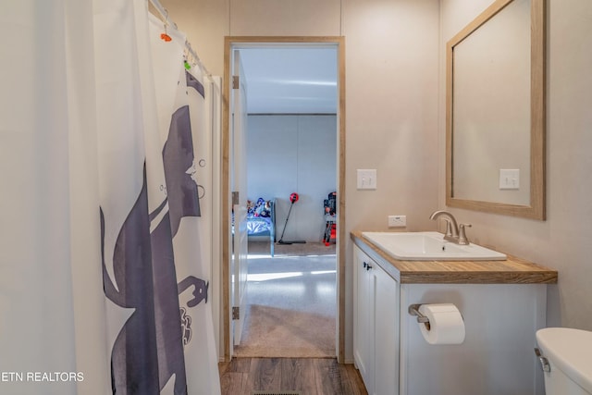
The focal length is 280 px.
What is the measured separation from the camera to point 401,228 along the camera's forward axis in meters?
1.90

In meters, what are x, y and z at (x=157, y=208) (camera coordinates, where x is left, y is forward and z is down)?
(0.42, 0.85, 0.03)

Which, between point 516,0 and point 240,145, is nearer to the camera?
point 516,0

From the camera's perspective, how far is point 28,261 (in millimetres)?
503

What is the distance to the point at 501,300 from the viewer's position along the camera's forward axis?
3.47 feet

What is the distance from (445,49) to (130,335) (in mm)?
2206

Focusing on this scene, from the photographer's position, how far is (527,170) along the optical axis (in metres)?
1.19

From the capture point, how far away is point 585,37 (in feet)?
3.11

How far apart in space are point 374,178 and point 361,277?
0.65 meters

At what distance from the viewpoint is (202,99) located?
139 centimetres

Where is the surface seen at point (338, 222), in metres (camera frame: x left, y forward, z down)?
(-0.29, 1.90, 0.17)

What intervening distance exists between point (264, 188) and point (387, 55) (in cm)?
389

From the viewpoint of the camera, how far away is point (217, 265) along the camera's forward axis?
6.08ft

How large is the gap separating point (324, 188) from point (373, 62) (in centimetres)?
370

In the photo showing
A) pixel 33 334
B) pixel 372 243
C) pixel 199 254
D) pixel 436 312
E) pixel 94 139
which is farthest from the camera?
pixel 372 243

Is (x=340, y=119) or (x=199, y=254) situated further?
(x=340, y=119)

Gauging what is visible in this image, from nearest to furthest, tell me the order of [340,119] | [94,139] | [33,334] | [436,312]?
[33,334]
[94,139]
[436,312]
[340,119]

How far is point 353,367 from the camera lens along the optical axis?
1.83m

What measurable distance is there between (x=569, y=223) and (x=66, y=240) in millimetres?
1504

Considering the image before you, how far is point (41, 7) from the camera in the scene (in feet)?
1.68

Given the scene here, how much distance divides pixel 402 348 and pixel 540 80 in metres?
1.18

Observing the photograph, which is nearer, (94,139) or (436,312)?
(94,139)

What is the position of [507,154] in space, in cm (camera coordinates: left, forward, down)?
(-99, 132, -20)
